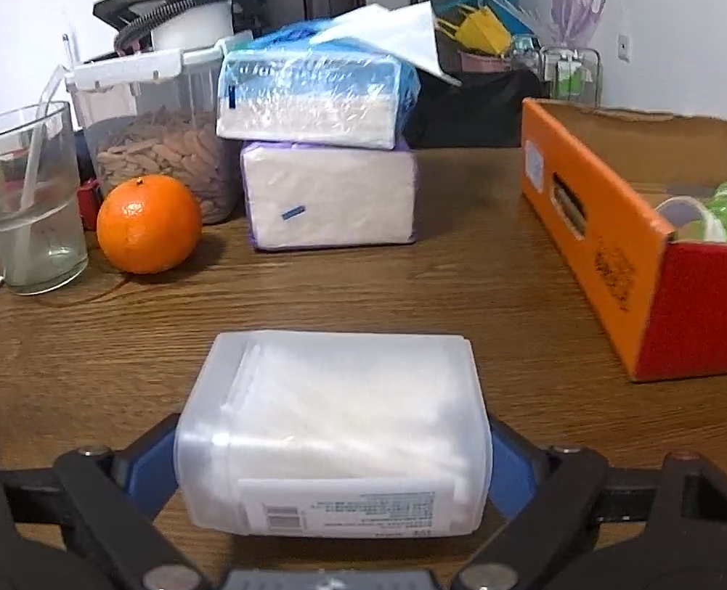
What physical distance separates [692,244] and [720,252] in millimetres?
13

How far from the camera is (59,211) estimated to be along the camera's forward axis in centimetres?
29.7

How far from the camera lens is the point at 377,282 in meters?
0.30

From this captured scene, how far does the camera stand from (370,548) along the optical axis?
0.533 feet

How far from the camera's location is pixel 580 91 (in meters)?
1.74

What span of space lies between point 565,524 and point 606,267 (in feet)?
0.64

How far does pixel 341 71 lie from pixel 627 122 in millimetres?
238

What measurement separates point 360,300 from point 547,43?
84.20 inches

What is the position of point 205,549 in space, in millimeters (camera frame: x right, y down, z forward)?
(-51, 85, 160)

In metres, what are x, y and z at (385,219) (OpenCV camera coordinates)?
(0.013, -0.045, 0.323)

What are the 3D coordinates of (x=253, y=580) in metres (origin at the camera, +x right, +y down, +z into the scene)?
(-0.013, 0.035, 0.059)

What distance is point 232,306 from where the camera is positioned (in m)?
0.28

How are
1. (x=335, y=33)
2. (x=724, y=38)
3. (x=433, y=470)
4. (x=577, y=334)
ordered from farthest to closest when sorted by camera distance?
(x=724, y=38)
(x=335, y=33)
(x=577, y=334)
(x=433, y=470)

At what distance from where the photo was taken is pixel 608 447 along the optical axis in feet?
0.63

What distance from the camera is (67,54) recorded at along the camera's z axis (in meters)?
2.12

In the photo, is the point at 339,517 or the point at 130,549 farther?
the point at 339,517

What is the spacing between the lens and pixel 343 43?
0.28 metres

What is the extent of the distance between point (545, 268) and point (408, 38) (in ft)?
0.56

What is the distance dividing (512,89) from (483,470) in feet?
4.81

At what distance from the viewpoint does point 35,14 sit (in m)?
2.00

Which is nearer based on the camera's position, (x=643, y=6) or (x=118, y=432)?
(x=118, y=432)

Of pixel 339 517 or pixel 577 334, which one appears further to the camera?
pixel 577 334

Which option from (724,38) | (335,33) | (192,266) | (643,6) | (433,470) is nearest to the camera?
(433,470)
